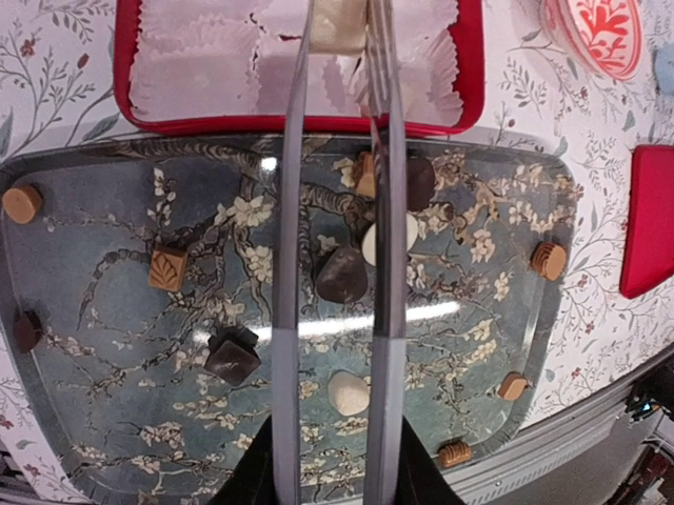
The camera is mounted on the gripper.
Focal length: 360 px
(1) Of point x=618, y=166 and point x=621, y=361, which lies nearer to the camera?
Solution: Point x=618, y=166.
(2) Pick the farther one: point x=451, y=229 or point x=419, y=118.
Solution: Point x=451, y=229.
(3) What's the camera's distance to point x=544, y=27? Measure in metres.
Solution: Roughly 0.23m.
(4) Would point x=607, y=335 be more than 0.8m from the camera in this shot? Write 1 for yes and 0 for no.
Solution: 0
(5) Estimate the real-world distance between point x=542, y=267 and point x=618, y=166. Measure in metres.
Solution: Roughly 0.16m.
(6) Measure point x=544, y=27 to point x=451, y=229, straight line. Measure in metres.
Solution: Roughly 0.20m.
